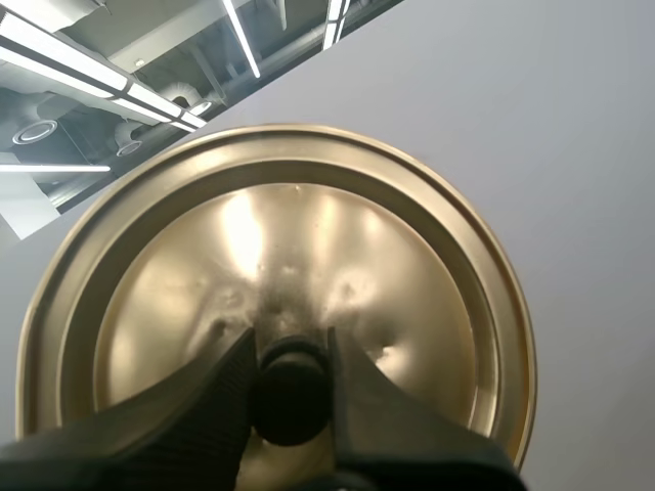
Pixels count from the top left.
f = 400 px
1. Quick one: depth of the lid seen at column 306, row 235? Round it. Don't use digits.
fourteen centimetres
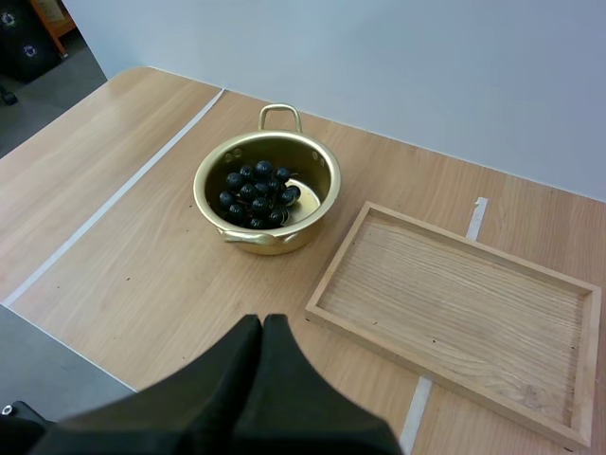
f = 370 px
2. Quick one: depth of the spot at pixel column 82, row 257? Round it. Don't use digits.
forty-five centimetres
